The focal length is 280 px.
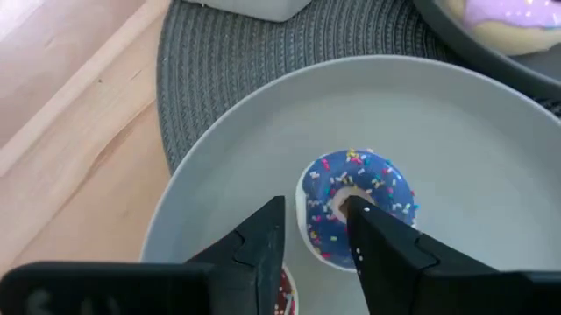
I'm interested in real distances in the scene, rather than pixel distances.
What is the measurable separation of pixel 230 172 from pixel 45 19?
140 millimetres

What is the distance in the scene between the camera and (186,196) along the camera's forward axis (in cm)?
11.7

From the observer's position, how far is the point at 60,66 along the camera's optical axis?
0.490 feet

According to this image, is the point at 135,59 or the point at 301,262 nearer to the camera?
the point at 301,262

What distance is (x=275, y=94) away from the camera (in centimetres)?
12.7

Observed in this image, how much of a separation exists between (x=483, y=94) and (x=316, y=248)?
0.333 ft

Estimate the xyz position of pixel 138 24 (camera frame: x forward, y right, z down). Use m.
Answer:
(0.155, -0.079, -0.075)

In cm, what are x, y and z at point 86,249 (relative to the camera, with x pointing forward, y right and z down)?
(12.9, -9.0, 4.1)

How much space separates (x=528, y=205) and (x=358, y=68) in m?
0.099

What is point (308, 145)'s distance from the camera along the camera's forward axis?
5.22 inches

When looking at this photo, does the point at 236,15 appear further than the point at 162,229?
Yes

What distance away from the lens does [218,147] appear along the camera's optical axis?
4.87 inches

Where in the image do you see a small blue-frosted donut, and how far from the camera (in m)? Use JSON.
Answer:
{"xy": [324, 185], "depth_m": 0.108}

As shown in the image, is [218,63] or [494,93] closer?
[494,93]

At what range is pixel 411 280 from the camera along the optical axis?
0.057 m

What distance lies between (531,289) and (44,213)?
0.569 feet

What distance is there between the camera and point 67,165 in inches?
5.41

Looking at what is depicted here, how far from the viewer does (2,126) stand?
0.142 metres
